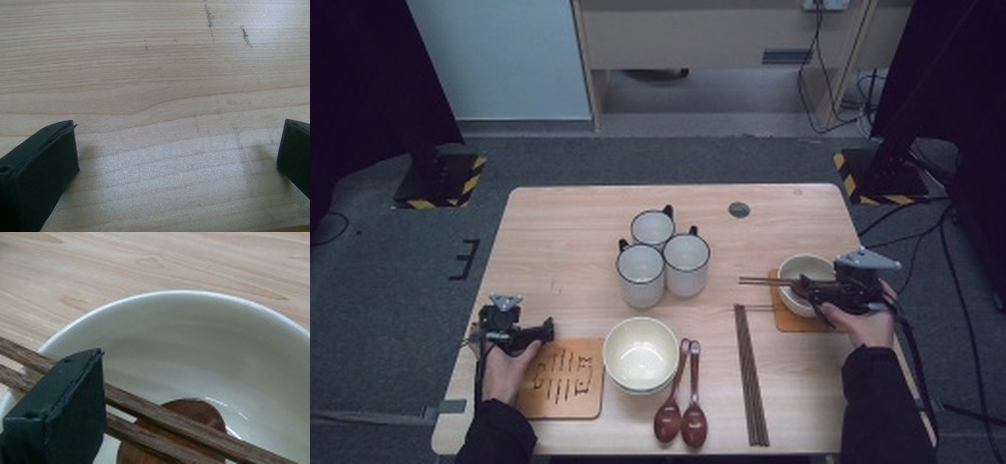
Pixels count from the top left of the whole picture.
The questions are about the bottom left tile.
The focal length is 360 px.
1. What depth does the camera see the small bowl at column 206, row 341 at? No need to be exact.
I'd say 158mm.
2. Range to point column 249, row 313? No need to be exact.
Close to 143mm.
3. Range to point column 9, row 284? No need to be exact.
260mm from the camera.
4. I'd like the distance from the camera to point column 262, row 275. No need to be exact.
Approximately 255mm.
